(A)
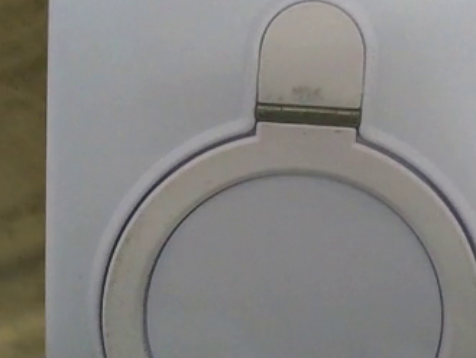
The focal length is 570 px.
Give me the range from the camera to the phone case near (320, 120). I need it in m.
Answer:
about 0.079 metres
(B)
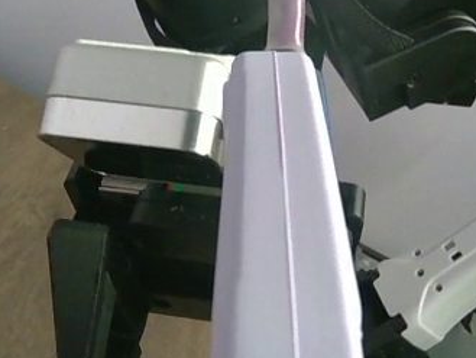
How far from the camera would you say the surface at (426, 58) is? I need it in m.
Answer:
about 0.227 metres
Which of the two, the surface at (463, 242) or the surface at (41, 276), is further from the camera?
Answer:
the surface at (41, 276)
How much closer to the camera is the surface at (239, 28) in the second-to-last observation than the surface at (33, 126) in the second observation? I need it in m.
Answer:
0.562 metres
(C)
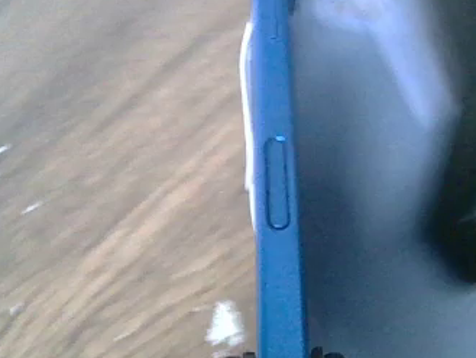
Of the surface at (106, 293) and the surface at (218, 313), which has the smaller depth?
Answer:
the surface at (218, 313)
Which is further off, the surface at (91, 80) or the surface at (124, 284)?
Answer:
the surface at (91, 80)
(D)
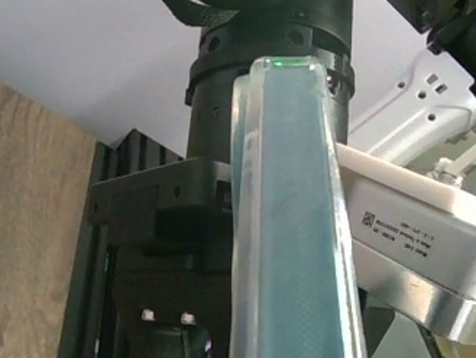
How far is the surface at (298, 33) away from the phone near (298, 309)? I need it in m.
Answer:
about 0.143 metres
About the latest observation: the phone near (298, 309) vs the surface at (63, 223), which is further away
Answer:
the surface at (63, 223)
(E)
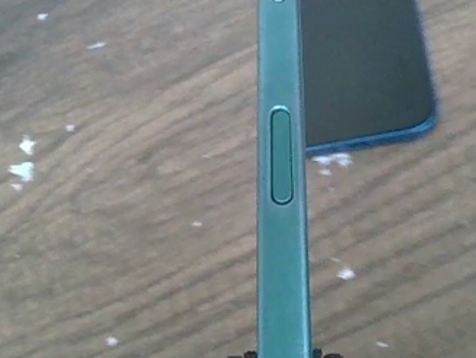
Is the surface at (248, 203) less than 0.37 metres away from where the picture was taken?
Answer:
yes
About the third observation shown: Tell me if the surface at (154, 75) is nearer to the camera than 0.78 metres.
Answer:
yes
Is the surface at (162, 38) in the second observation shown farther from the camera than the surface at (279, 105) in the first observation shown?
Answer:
yes
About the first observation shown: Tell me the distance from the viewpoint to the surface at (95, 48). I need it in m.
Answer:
about 0.081 metres
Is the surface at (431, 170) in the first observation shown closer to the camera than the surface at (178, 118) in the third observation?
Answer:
yes
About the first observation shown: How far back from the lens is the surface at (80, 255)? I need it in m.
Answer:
about 0.085 metres
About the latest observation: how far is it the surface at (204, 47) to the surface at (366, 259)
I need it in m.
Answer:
about 0.154 metres
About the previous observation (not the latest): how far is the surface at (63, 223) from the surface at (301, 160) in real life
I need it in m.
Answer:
about 0.488 metres
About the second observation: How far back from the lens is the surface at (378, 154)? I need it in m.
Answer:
about 0.725 metres
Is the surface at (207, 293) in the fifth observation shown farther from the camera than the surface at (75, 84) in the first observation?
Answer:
yes
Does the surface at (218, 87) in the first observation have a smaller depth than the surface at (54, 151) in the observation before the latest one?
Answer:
yes
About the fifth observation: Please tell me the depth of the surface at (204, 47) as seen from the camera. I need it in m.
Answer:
about 0.310 metres
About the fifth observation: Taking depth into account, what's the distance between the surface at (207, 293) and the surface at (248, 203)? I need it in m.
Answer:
about 0.043 metres
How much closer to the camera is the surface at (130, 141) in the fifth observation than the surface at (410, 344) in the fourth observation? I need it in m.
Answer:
0.544 metres
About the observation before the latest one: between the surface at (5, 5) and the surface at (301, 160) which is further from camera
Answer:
the surface at (5, 5)
